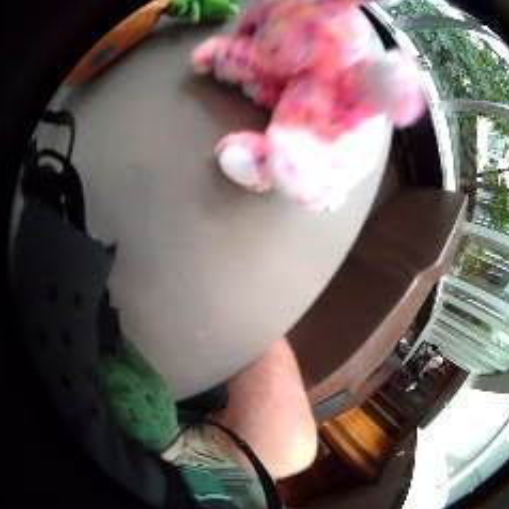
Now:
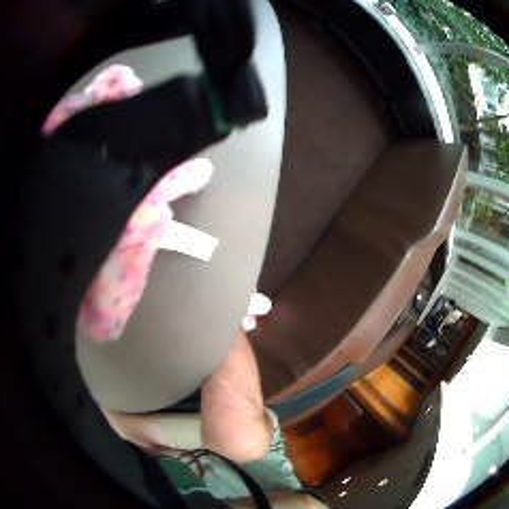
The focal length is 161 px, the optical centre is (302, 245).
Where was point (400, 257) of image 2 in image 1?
[408, 283]
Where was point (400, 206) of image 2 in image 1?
[409, 241]
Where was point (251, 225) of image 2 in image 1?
[364, 199]
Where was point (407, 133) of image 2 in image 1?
[415, 182]
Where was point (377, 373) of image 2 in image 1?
[349, 415]
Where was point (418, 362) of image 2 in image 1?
[392, 408]
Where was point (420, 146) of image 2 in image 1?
[427, 193]
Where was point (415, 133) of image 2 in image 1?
[423, 182]
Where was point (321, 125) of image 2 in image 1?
hidden
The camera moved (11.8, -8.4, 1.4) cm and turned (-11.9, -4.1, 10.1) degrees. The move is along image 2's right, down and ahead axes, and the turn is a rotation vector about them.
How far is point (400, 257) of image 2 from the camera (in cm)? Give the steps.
In image 1: (408, 283)
Lens distortion: too large to triangulate
Depth ≈ 50.6 cm
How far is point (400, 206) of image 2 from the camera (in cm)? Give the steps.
In image 1: (409, 241)
Lens distortion: too large to triangulate
Depth ≈ 59.6 cm
